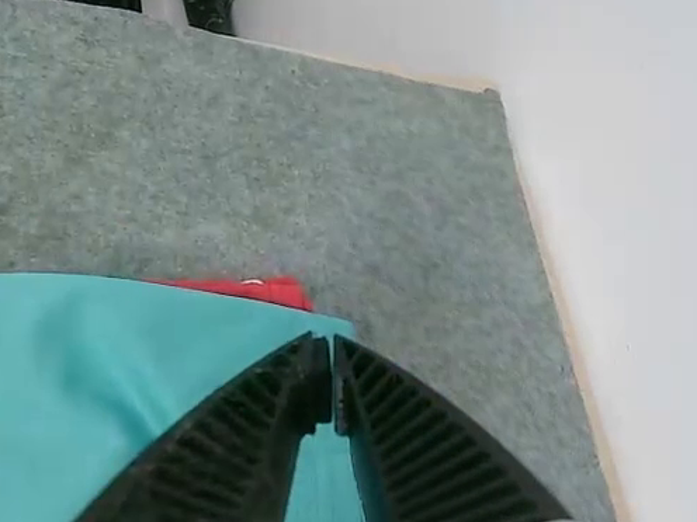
Compute the depth of the spot at pixel (454, 479) in camera coordinates. Give it in cm.
Answer: 9.2
Depth of the spot at pixel (559, 52) from the viewer, in cm?
Answer: 48.8
In this image, is the teal shirt at (85, 402) over 10 cm away from the camera?
Answer: yep
Need depth of the spot at pixel (465, 31) from the camera. Give it in cm.
Answer: 58.7
Does the camera see the spot at pixel (298, 110) from a shorter distance than the spot at pixel (51, 91)?
Answer: nope
What's the spatial distance between the spot at pixel (465, 31) and the teal shirt at (85, 402), in cm?
Answer: 46.9
